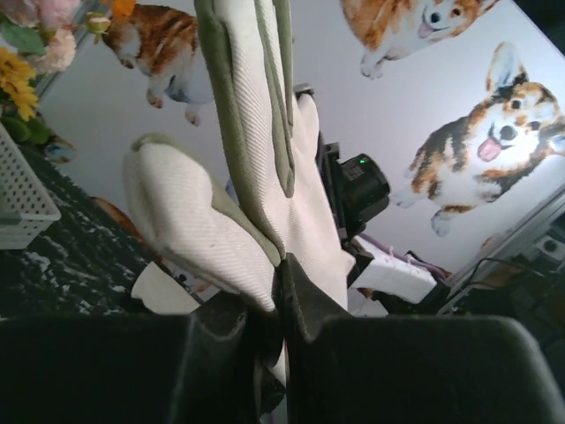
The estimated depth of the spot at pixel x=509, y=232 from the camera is 78 cm.
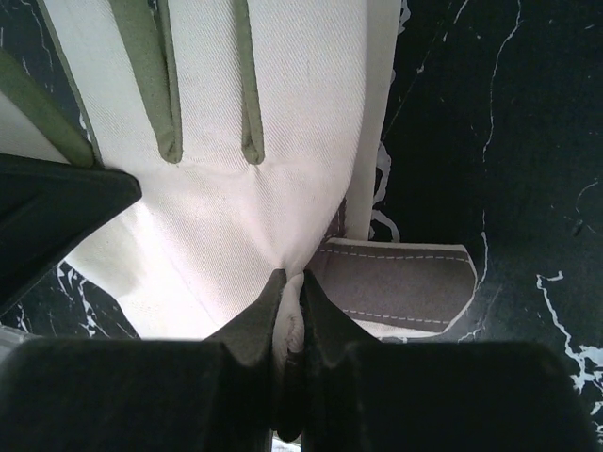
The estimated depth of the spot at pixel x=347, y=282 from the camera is 17 cm.
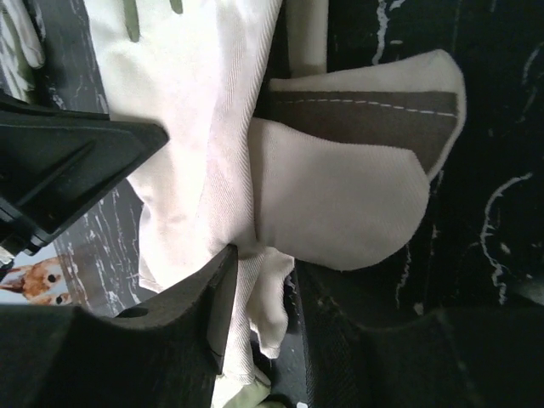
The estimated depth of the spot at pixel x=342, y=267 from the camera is 12 cm.
